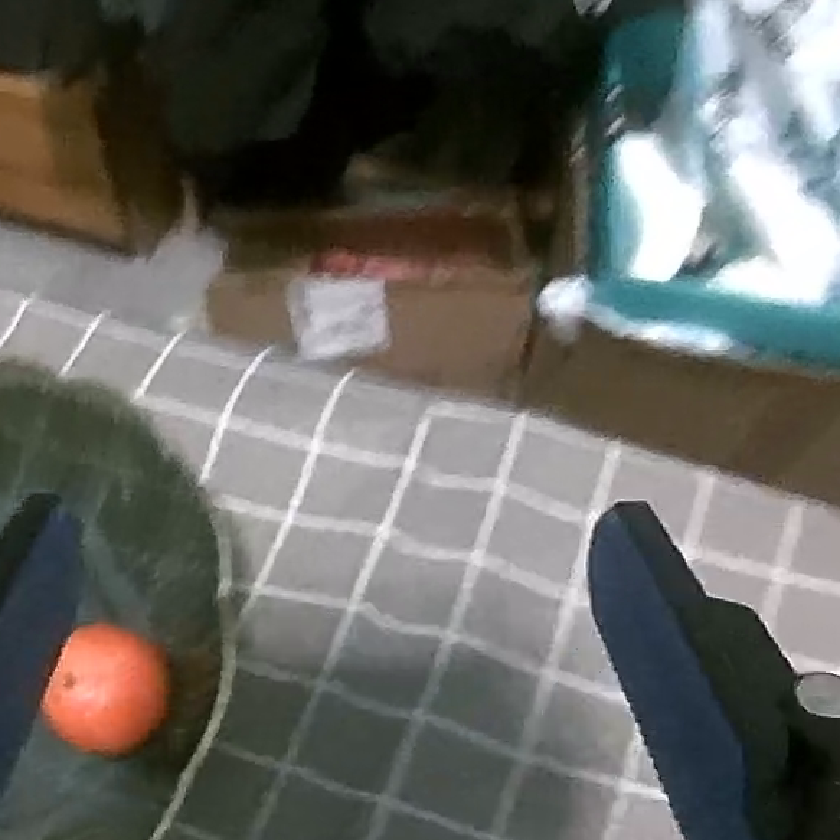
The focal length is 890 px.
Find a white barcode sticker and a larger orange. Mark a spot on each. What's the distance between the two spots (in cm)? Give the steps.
White barcode sticker: pixel (334, 310), depth ≈ 73.3 cm
Larger orange: pixel (110, 687), depth ≈ 26.7 cm
Offset across the image ≈ 13.7 cm
Depth offset = 73.3 − 26.7 = 46.6 cm
Total distance = √(offset across the image² + depth offset²) = √(13.7² + 46.6²) = 48.6 cm
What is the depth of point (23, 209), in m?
0.95
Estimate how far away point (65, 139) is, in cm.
84.9
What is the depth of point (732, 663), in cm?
7.6
